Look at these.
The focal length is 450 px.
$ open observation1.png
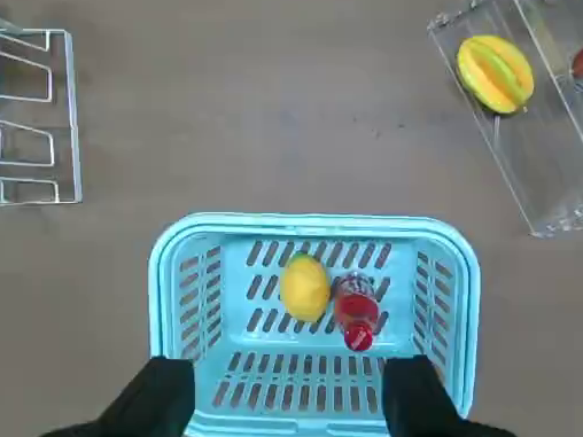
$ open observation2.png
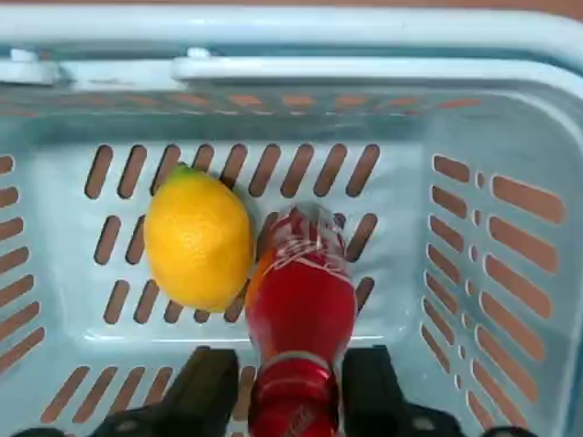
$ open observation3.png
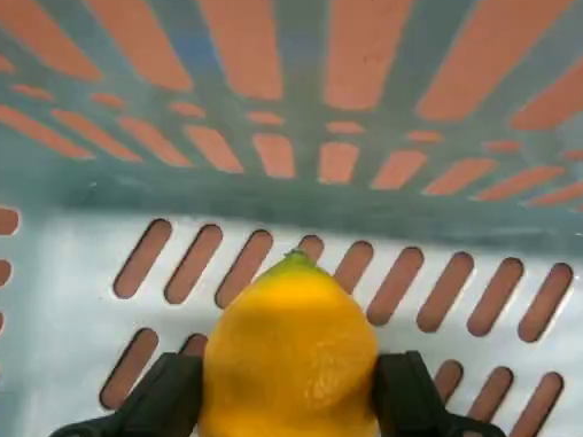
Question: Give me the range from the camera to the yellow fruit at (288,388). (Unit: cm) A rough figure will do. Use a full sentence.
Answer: Measured from the camera, the yellow fruit at (288,388) is 12 cm away.

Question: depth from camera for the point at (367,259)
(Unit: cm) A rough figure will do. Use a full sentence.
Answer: In camera coordinates, the point at (367,259) has a depth of 19 cm.

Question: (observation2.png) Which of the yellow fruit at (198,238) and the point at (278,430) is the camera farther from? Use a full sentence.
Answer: Between the point at (278,430) and the yellow fruit at (198,238), the one that lies farther from the camera is the yellow fruit at (198,238).

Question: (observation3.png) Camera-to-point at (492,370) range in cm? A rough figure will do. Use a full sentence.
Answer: The picture puts the point at (492,370) at a depth of 18 cm.

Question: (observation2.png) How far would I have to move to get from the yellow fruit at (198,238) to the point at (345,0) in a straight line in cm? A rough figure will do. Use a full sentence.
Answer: The vector from the yellow fruit at (198,238) to the point at (345,0) has a length of 17 cm.

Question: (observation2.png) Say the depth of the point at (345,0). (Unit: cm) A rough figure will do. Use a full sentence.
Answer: Measured from the camera, the point at (345,0) is 27 cm away.

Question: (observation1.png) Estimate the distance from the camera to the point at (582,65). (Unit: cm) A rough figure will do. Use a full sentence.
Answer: Measured from the camera, the point at (582,65) is 45 cm away.

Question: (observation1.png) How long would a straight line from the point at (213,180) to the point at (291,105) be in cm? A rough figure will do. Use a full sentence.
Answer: The real-world distance between the point at (213,180) and the point at (291,105) is approximately 14 cm.

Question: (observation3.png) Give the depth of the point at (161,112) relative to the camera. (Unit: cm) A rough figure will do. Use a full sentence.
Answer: The depth at the point at (161,112) is 12 cm.

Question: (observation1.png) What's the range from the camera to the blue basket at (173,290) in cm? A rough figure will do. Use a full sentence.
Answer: The camera sees the blue basket at (173,290) at a depth of 46 cm.

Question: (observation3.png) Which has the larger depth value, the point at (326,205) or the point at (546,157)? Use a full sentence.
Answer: Given the point at (326,205) and the point at (546,157), the farther one from the lens is the point at (326,205).

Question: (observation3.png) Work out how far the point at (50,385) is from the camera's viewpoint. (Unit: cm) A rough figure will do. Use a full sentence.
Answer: The point at (50,385) has a depth from the camera of 19 cm.

